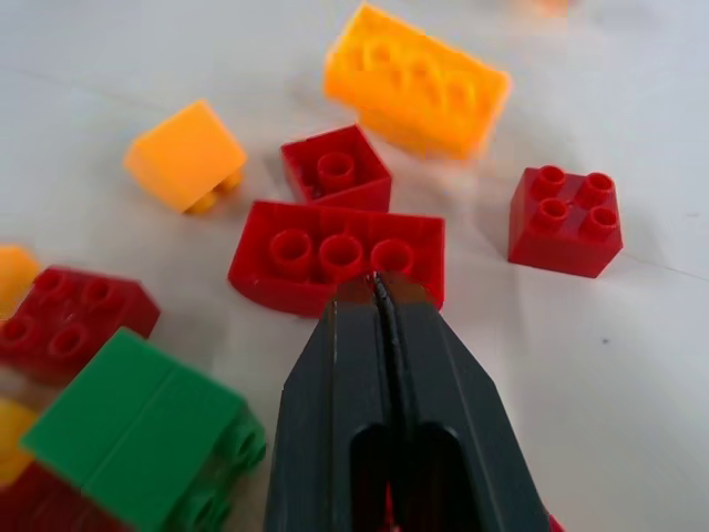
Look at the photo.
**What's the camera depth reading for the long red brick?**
4.8in

